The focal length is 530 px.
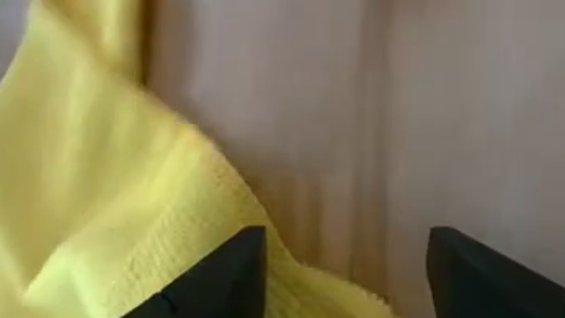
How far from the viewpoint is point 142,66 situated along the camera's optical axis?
207 mm

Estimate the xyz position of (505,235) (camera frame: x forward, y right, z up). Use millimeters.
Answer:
(123, 53, -18)

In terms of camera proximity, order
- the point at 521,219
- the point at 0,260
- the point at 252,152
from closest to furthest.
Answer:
the point at 521,219
the point at 252,152
the point at 0,260

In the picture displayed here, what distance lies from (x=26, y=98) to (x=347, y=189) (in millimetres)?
144

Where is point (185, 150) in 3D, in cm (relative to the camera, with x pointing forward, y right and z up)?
(16.8, -3.0, 0.3)

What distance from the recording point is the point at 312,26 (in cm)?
16.8

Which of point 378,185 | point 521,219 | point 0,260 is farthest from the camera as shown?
point 0,260

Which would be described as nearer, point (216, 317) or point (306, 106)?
point (216, 317)

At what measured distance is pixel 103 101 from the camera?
0.20 m

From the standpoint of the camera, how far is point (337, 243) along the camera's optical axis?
0.478 ft

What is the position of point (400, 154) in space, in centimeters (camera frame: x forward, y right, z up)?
(14.2, 3.2, 0.1)

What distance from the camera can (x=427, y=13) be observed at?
5.80 inches

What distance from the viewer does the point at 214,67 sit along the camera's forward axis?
18.7 cm

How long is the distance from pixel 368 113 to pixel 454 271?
6.9 cm

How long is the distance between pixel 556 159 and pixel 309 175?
0.218 ft

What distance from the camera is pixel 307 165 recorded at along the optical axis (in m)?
0.16

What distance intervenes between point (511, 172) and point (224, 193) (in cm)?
7.6

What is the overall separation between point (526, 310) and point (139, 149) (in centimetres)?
14.3

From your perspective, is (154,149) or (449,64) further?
(154,149)

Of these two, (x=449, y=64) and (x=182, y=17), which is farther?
(x=182, y=17)

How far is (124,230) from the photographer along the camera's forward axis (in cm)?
16.4

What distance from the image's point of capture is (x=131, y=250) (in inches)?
6.13

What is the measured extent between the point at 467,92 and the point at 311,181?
5.0 centimetres
